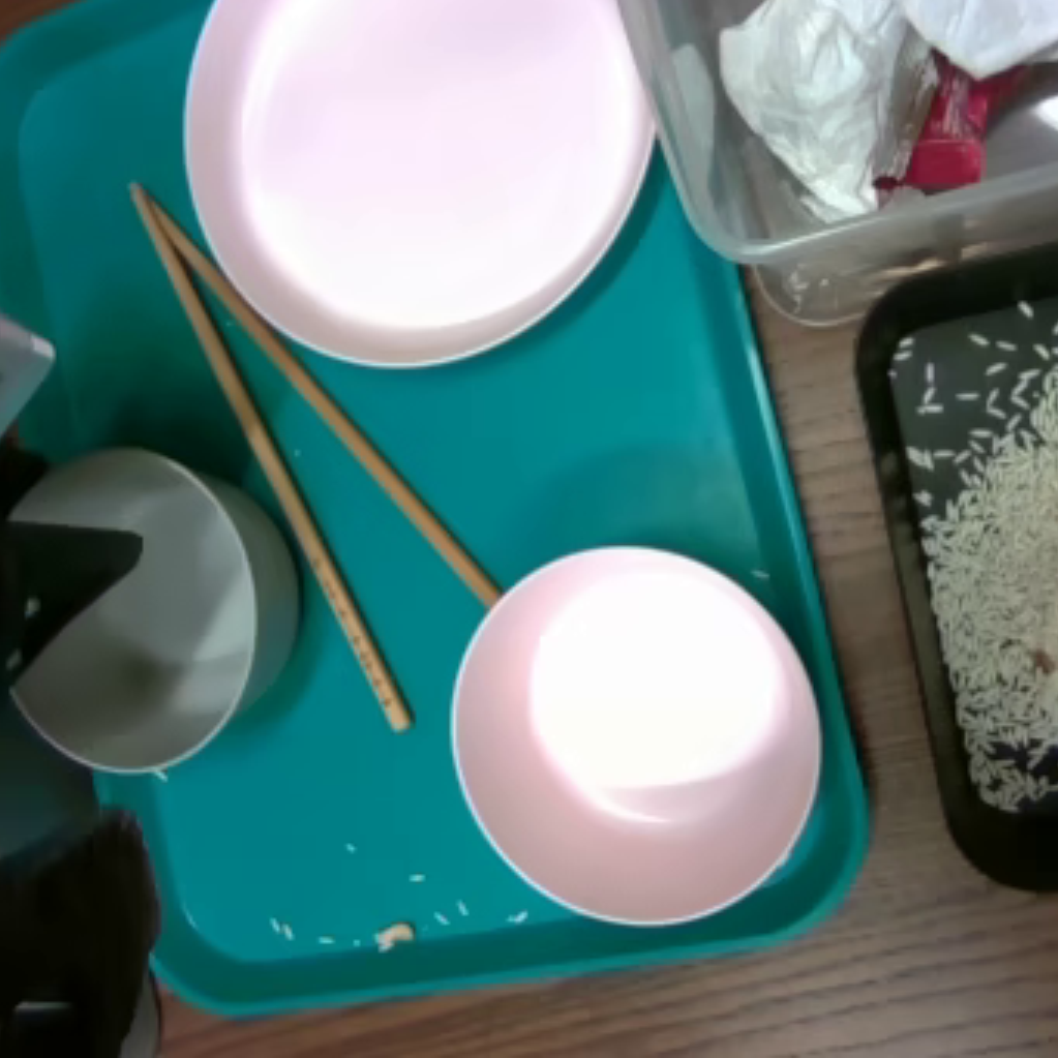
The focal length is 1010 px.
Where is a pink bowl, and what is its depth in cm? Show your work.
Pixel: (634, 705)
Edges: (637, 550), (637, 923)
Span in the image = 923 - 550 = 373 px
Real span ≈ 11.8 cm
Distance from the camera = focal length × real span / span in the image = 1010 × 11.8 / 373 = 32.0 cm
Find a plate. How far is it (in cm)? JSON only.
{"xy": [414, 100], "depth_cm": 37.6}
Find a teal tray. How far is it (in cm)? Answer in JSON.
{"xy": [594, 439], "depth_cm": 36.5}
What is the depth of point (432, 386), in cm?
38.0
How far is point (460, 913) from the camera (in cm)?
38.2
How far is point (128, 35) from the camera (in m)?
0.411
